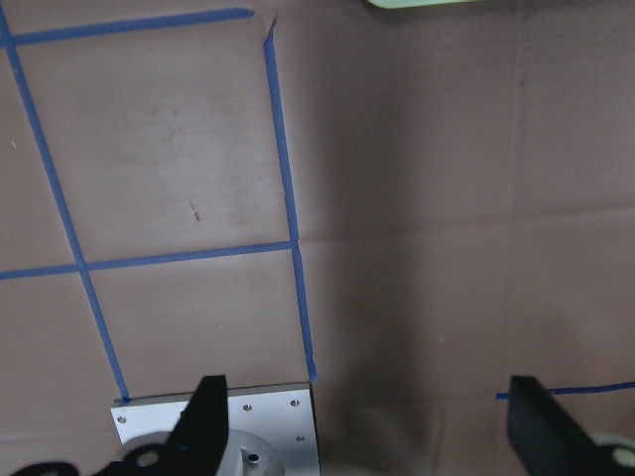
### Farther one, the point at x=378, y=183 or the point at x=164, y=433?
the point at x=164, y=433

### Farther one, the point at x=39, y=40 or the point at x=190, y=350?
the point at x=190, y=350

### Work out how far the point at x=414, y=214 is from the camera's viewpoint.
Roughly 50.6 cm from the viewpoint.

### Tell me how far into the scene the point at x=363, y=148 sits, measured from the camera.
Estimated at 47.7 cm.

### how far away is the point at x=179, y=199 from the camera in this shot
That's 49.0 cm.

